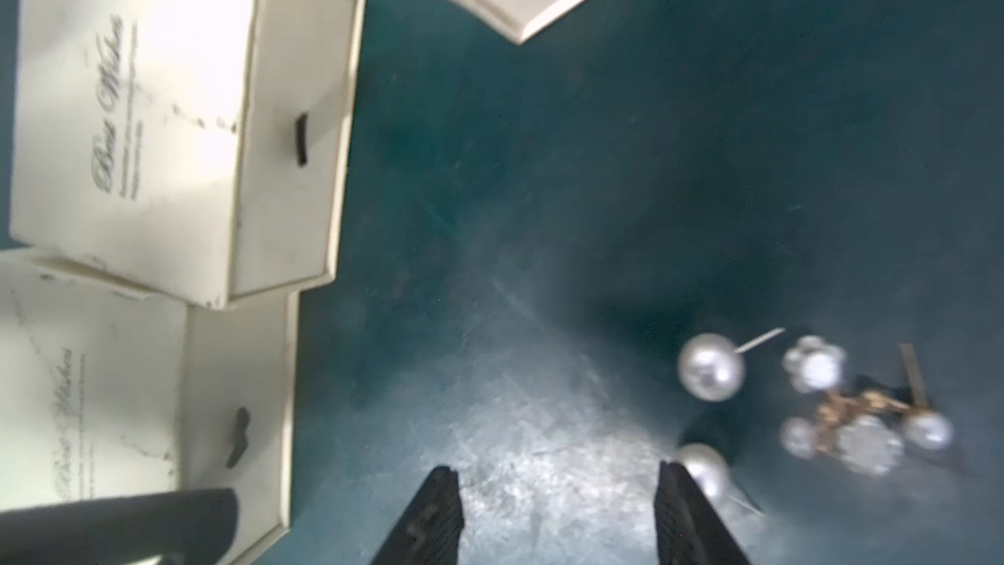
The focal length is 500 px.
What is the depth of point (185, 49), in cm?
11.9
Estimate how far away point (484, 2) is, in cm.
10.8
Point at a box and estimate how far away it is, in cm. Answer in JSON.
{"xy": [186, 60], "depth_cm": 11.9}
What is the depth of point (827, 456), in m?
0.11
